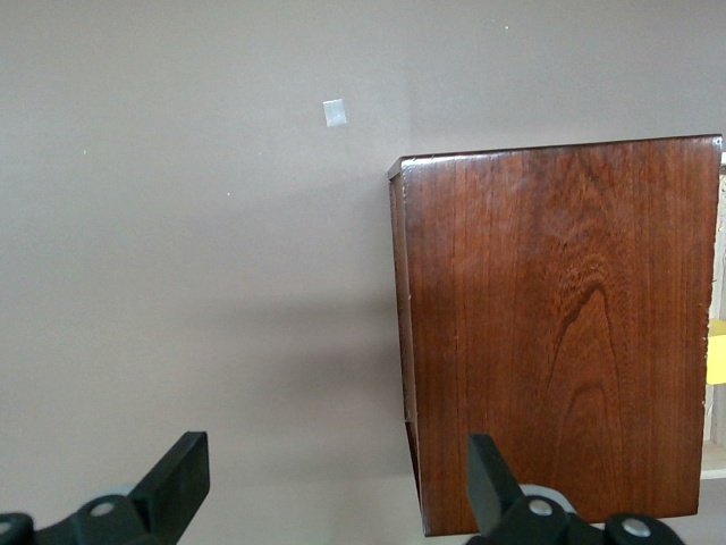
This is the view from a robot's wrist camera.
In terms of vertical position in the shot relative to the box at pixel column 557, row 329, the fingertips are further down.
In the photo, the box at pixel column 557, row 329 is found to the right of the gripper.
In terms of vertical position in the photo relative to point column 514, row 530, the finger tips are further up.
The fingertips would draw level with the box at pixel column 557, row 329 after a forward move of 21 centimeters.
